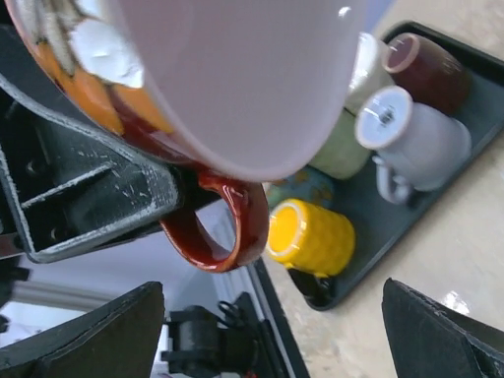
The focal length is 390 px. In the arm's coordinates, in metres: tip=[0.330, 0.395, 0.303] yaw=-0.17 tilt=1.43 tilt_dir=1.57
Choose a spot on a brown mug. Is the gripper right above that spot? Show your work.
Brown mug: pixel (419, 66)
Spot straight below the gripper: (271, 286)
Offset right in the image ~ -0.001 m
Offset up in the image ~ 0.282 m
Image right, in the arm's axes = (cos(yaw), sin(yaw)) = (cos(-0.17), sin(-0.17)) = (0.986, -0.169)
Image up, in the arm's axes = (-sin(yaw), cos(yaw)) = (0.169, 0.986)
Move = offset right * image right + offset up * image up = -0.001 * (0.986, -0.169) + 0.282 * (0.169, 0.986) = (0.047, 0.278) m
New position = tip + move = (0.330, 0.395) + (0.047, 0.278) = (0.377, 0.673) m
Length of the move = sqrt(0.047**2 + 0.278**2) = 0.282 m
Lined up (within 0.02 m)? 0.282 >= 0.02, so no
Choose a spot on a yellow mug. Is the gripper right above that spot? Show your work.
Yellow mug: pixel (310, 236)
Spot straight below the gripper: (271, 286)
Offset right in the image ~ -0.176 m (measured parallel to the ground, though from here the point appears right of the landing spot)
Offset up in the image ~ 0.161 m
Image right, in the arm's axes = (cos(yaw), sin(yaw)) = (cos(-0.17), sin(-0.17)) = (0.986, -0.169)
Image up, in the arm's axes = (-sin(yaw), cos(yaw)) = (0.169, 0.986)
Move = offset right * image right + offset up * image up = -0.176 * (0.986, -0.169) + 0.161 * (0.169, 0.986) = (-0.146, 0.188) m
New position = tip + move = (0.330, 0.395) + (-0.146, 0.188) = (0.184, 0.583) m
Length of the move = sqrt((-0.146)**2 + 0.188**2) = 0.238 m
Lined up (within 0.02 m)? 0.238 >= 0.02, so no
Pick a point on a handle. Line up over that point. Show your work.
Handle: pixel (396, 189)
Spot straight below the gripper: (271, 286)
Offset right in the image ~ -0.082 m (measured parallel to the ground, though from here the point appears right of the landing spot)
Offset up in the image ~ 0.199 m
Image right, in the arm's axes = (cos(yaw), sin(yaw)) = (cos(-0.17), sin(-0.17)) = (0.986, -0.169)
Image up, in the arm's axes = (-sin(yaw), cos(yaw)) = (0.169, 0.986)
Move = offset right * image right + offset up * image up = -0.082 * (0.986, -0.169) + 0.199 * (0.169, 0.986) = (-0.047, 0.210) m
New position = tip + move = (0.330, 0.395) + (-0.047, 0.210) = (0.283, 0.605) m
Length of the move = sqrt((-0.047)**2 + 0.210**2) = 0.215 m
Already lined up (within 0.02 m)? 0.215 >= 0.02, so no
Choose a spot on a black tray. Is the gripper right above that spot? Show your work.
Black tray: pixel (380, 221)
Spot straight below the gripper: (271, 286)
Offset right in the image ~ -0.124 m (measured parallel to the ground, though from here the point appears right of the landing spot)
Offset up in the image ~ 0.185 m
Image right, in the arm's axes = (cos(yaw), sin(yaw)) = (cos(-0.17), sin(-0.17)) = (0.986, -0.169)
Image up, in the arm's axes = (-sin(yaw), cos(yaw)) = (0.169, 0.986)
Move = offset right * image right + offset up * image up = -0.124 * (0.986, -0.169) + 0.185 * (0.169, 0.986) = (-0.091, 0.203) m
New position = tip + move = (0.330, 0.395) + (-0.091, 0.203) = (0.239, 0.598) m
Length of the move = sqrt((-0.091)**2 + 0.203**2) = 0.222 m
Lined up (within 0.02 m)? 0.222 >= 0.02, so no
